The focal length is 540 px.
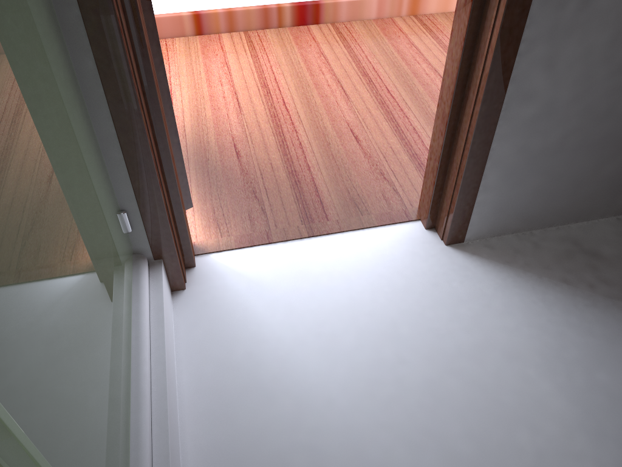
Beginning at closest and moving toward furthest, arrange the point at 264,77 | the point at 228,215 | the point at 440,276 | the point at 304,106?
the point at 440,276, the point at 228,215, the point at 304,106, the point at 264,77

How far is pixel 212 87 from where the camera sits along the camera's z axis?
222 cm

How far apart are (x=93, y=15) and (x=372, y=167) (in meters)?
1.09

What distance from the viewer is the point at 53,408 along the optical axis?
0.61m

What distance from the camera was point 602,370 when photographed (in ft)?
4.19

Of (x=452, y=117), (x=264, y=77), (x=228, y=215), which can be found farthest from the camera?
(x=264, y=77)

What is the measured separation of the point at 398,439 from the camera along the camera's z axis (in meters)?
1.16

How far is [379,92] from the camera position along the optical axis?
2.19 meters

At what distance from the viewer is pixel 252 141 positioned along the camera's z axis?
1942mm

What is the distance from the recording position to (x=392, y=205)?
5.56ft

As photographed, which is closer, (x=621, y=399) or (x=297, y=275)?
(x=621, y=399)

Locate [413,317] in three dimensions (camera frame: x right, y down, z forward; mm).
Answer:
(264, 217, 1389)

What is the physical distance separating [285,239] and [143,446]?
2.45 ft

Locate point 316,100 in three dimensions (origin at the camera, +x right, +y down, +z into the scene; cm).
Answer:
(2, -53, 214)

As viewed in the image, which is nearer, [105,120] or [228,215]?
[105,120]

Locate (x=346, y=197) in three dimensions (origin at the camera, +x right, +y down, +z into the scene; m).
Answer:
(0.11, -0.12, 1.72)

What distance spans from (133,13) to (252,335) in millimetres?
772

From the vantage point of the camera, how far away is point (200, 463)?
112 cm

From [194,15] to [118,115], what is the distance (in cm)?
164

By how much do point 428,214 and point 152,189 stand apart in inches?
31.3

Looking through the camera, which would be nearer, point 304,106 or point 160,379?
point 160,379

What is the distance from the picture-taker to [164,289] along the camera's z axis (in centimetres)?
132

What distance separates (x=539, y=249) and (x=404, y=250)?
1.29 ft
